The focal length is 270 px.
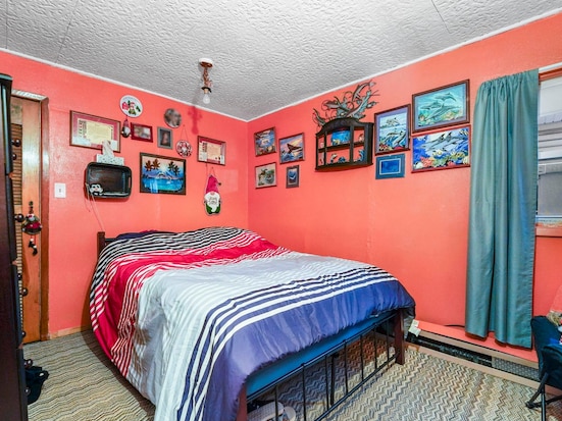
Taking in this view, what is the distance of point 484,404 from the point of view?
1.65m

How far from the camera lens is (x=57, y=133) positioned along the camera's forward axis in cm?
229

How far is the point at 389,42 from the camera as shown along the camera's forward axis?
2.07 m

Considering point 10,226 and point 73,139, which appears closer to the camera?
point 10,226

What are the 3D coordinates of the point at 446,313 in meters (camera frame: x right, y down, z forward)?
(1.29, 0.81, 2.21)

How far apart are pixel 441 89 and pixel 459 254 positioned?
4.22 feet

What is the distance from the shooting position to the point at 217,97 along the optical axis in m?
2.96

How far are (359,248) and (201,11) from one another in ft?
7.47

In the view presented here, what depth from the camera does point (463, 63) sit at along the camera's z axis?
2109mm

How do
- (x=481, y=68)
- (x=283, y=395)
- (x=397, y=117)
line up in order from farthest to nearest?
1. (x=397, y=117)
2. (x=481, y=68)
3. (x=283, y=395)

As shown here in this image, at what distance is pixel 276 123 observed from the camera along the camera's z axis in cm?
337

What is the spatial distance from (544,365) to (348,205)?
171cm

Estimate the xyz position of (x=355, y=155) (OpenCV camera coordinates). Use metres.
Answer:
(0.70, -0.53, 2.65)

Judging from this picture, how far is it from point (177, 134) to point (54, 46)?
1.23 m

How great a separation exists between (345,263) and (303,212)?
45.8 inches

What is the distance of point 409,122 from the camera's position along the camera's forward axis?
236cm

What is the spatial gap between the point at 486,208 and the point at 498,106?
2.27ft

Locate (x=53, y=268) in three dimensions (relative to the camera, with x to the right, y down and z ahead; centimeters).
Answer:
(-198, 50, 229)

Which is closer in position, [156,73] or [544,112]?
[544,112]

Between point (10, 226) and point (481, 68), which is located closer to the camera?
point (10, 226)

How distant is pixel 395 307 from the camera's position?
1823 mm

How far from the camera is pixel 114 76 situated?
2509mm

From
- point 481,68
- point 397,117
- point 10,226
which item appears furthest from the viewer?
point 397,117
